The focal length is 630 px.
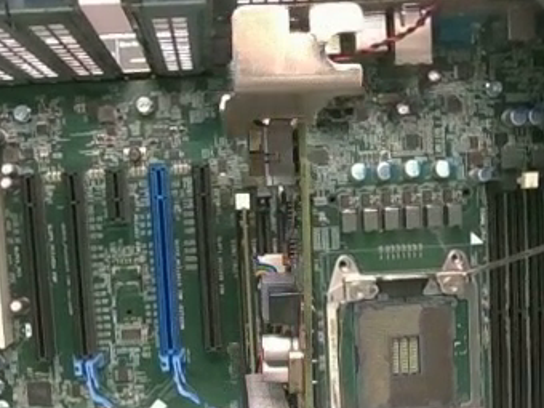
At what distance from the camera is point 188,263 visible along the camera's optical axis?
303 millimetres

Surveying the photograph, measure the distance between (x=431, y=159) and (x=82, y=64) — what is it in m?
0.17

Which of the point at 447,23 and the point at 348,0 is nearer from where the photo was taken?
the point at 348,0

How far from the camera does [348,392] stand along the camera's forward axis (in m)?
0.31

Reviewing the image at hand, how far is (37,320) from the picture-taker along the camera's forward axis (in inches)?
11.34

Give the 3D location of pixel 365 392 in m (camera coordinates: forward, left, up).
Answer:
(0.310, -0.046, -0.094)

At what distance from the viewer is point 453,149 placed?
317 millimetres

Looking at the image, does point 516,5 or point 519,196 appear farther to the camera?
point 519,196

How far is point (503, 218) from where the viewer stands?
0.32 m

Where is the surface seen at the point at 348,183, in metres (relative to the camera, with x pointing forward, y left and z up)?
(0.312, -0.037, 0.010)

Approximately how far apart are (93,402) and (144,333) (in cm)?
4.2

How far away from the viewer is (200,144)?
1.003 feet

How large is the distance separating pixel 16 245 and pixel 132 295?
0.06m

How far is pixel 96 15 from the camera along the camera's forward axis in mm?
206

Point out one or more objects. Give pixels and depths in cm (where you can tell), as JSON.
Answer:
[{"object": "card", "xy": [271, 386]}, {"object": "motherboard", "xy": [109, 338], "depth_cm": 30.0}, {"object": "CPU socket", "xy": [404, 354], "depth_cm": 31.2}]

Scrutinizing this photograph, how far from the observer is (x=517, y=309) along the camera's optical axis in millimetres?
317

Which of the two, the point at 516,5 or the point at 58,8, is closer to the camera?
the point at 58,8

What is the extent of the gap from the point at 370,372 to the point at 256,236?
0.09 m
